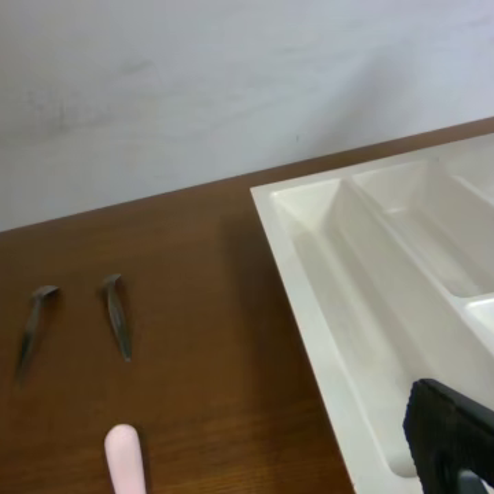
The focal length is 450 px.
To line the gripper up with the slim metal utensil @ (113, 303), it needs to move 8.2cm to the left.
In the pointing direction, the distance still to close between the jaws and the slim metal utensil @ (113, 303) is 28.9cm.
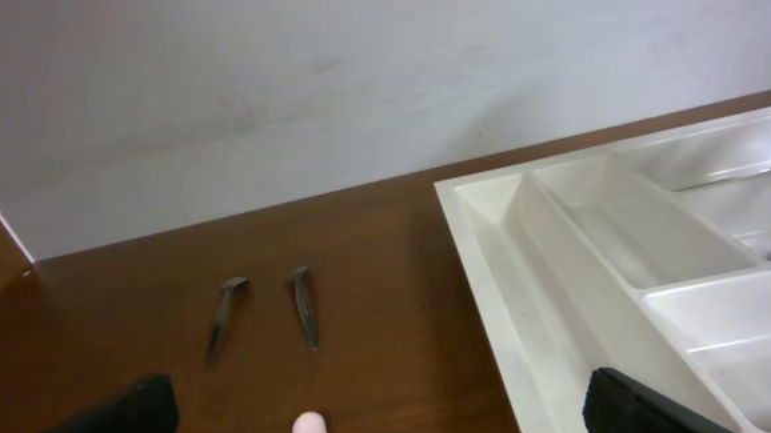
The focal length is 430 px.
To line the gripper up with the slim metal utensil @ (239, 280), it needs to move 15.7cm to the left.
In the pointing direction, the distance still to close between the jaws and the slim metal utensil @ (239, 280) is 33.1cm.
